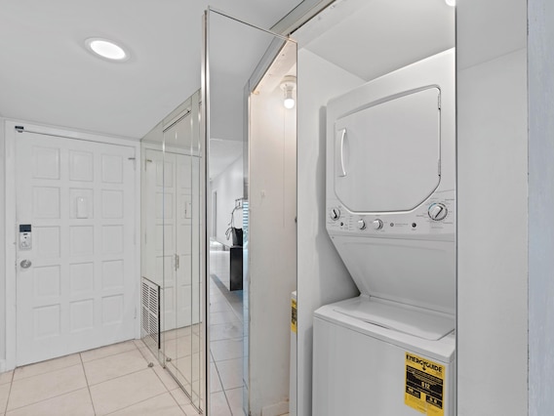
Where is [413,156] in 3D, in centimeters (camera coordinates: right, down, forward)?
(54, -20, 120)

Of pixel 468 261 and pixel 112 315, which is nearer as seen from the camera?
pixel 468 261

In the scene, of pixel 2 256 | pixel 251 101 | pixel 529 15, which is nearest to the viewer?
pixel 529 15

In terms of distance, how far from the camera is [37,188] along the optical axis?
2.97 meters

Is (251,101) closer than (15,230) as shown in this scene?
Yes

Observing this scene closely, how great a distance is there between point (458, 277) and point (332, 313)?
67 centimetres

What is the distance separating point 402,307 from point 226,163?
3.43ft

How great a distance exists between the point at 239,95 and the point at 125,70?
983mm

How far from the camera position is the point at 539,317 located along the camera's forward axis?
0.29m

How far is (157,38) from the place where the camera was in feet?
5.04

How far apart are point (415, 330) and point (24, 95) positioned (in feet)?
9.71

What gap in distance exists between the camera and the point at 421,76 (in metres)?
1.17

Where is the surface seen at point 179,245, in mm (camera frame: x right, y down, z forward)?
(-850, 330, 2681)

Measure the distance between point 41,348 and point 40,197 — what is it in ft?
4.76

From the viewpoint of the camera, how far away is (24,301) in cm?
290

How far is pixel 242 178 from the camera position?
1.39 m

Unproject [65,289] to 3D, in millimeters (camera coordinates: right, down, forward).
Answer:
(-2127, 821, 3090)

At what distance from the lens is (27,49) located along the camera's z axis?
164 cm

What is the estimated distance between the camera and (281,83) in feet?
4.96

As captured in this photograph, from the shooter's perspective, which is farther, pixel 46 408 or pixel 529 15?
pixel 46 408

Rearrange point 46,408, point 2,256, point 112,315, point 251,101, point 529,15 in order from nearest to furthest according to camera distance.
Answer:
1. point 529,15
2. point 251,101
3. point 46,408
4. point 2,256
5. point 112,315

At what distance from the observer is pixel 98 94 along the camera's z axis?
2.25m

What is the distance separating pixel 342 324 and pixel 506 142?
36.4 inches
